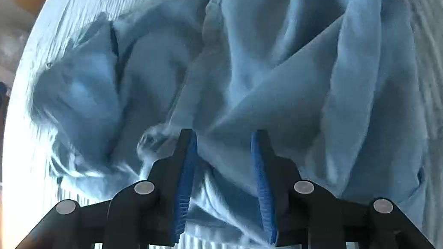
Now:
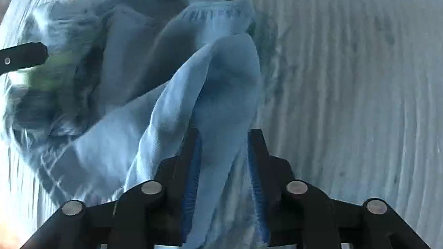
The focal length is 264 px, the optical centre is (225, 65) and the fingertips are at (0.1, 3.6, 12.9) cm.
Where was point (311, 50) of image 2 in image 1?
out of view
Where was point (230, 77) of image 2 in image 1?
[389, 3]
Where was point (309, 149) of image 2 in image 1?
out of view
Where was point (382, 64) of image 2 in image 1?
out of view
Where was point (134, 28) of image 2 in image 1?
out of view
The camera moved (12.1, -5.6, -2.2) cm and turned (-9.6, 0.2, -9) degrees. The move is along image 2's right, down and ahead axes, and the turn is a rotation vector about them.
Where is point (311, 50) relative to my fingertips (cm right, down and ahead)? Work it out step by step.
In image 1: out of view, so can't triangulate
Depth ≈ 18.2 cm
Right of the camera ≈ 6.2 cm
Down from the camera ≈ -1.1 cm
From the fingertips = (right, down, depth) - fingertips = (6.2, -1.1, 18.2) - (0.1, 3.6, 12.9) = (6.1, -4.7, 5.3) cm
Would closing now pinch that exact spot? no
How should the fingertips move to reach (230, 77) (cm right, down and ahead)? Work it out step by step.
In image 1: (389, 3)
Lens distortion: too large to triangulate
Depth ≈ 17.3 cm
Right of the camera = (x - centre x) × depth / focal length = (230 - 225) × 17.3 / 264 = 0.3 cm
Down from the camera = (y - centre y) × depth / focal length = (77 - 65) × 17.3 / 264 = 0.8 cm
From the fingertips = (right, down, depth) - fingertips = (0.3, 0.8, 17.3) - (0.1, 3.6, 12.9) = (0.2, -2.8, 4.4) cm
Would closing now pinch that exact spot? no
